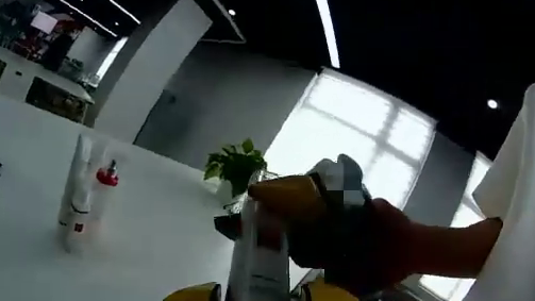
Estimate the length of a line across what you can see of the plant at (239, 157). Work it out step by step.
True span ≈ 27.9 cm
Endpoints: (221, 179), (252, 143)
Span in the image = √((252 - 221)² + (179 - 143)²) = 48 px
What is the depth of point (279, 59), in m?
2.964
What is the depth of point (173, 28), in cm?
224.5
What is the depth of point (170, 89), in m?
3.445
